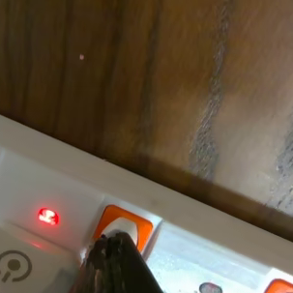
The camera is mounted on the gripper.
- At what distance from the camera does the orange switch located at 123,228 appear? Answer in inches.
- 3.9 inches
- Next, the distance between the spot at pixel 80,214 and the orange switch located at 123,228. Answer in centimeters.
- 1.4 centimeters
